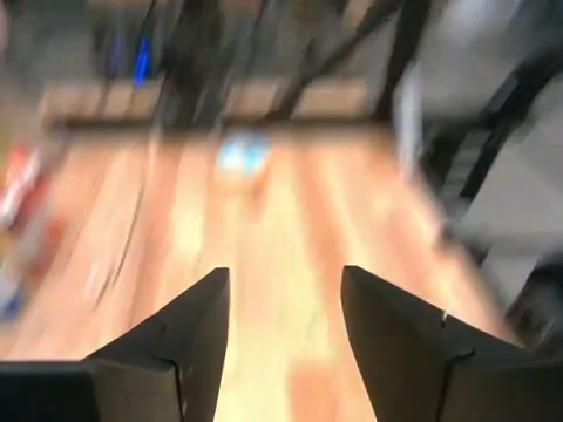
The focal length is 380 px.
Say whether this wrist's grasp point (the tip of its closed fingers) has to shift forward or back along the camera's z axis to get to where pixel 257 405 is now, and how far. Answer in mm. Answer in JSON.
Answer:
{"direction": "forward", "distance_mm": 227}

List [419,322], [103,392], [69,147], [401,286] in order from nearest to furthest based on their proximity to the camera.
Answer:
[103,392], [419,322], [401,286], [69,147]

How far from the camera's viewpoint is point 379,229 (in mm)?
532

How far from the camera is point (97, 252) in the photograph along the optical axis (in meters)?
0.463

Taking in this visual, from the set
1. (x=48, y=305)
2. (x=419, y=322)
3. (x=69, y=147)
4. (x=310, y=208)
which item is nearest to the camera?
(x=419, y=322)

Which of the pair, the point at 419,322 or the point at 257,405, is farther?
the point at 257,405

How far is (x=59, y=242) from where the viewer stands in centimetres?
46.8

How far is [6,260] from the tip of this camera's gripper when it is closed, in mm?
362

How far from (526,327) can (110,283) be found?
1.449 feet

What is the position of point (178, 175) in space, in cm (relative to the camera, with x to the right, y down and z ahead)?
(-16.6, -5.8, 60.2)

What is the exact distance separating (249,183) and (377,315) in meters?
0.519

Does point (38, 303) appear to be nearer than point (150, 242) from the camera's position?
Yes

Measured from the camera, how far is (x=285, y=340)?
15.31 inches

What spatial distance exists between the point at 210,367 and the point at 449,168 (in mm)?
785

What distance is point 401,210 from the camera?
0.568m

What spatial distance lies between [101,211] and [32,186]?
0.120 meters

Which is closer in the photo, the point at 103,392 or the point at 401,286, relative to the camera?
the point at 103,392

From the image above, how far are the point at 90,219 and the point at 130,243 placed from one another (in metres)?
0.080

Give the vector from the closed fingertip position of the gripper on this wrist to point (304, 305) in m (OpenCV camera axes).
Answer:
(0.022, 0.085, 0.315)

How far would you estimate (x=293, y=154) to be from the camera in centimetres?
67.5

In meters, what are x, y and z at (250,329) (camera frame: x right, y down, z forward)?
(-0.033, 0.125, 0.395)

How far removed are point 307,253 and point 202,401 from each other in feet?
1.373

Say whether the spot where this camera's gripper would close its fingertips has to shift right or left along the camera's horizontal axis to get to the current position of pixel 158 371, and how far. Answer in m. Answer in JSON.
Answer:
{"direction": "left", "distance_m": 0.019}

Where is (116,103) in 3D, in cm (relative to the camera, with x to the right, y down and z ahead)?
(-34.0, -22.2, 76.1)

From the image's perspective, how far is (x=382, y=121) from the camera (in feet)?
2.353

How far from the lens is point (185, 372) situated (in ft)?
0.197

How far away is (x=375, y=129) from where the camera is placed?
0.738 m
